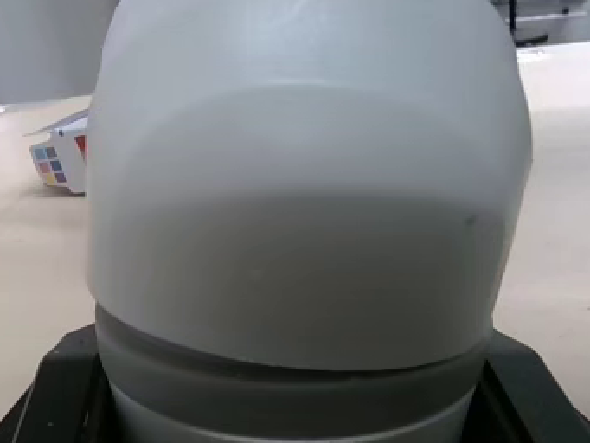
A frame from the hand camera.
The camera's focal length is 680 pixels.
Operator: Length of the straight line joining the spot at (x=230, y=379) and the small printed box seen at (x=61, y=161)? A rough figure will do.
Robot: 320 mm
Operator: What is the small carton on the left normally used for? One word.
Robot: Packaging
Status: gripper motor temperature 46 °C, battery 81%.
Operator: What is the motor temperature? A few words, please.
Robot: It's 46 °C.
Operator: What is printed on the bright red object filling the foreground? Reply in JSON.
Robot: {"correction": "The object filling the foreground is whitish-grey, not bright red, and no printing is visible on it."}
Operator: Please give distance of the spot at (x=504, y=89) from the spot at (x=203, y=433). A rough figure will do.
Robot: 43 mm
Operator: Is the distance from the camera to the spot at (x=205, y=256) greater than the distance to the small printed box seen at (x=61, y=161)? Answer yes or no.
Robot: no
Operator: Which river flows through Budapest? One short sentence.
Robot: The Danube flows through Budapest.
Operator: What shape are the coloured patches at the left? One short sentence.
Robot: They are small squares arranged in a grid.
